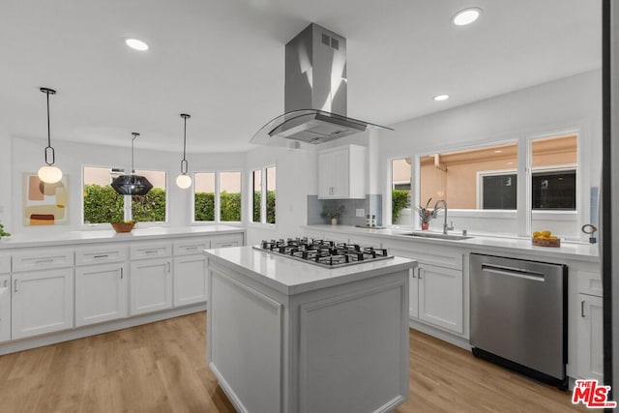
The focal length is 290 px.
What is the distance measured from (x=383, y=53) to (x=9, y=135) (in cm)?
593

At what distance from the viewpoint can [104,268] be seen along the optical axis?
3.12 meters

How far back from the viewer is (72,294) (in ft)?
9.63

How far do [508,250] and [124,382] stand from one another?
129 inches

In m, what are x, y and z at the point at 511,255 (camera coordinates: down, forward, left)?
(0.42, 2.46, -1.70)

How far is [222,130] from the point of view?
4609mm

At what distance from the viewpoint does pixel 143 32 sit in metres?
1.96

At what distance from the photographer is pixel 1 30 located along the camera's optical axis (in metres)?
1.91

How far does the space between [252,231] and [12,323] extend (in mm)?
3900

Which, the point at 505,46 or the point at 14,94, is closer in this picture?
the point at 505,46

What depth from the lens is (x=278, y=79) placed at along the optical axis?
274 cm

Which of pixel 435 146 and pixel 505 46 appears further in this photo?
pixel 435 146

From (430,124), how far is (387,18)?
2214 mm

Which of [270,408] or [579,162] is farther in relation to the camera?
[579,162]

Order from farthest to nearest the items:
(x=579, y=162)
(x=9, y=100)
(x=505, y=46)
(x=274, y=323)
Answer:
1. (x=9, y=100)
2. (x=579, y=162)
3. (x=505, y=46)
4. (x=274, y=323)

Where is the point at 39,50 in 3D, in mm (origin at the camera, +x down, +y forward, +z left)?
(-1163, 2178, 2019)

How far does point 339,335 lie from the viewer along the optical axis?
5.14 feet

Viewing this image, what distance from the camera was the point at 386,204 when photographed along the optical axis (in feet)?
14.3

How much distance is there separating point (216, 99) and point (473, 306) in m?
3.35

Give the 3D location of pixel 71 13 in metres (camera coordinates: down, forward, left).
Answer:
(-1.16, 1.75, 1.43)

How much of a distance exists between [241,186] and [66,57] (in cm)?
445

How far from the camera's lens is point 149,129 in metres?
4.51

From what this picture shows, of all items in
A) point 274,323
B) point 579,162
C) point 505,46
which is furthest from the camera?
point 579,162
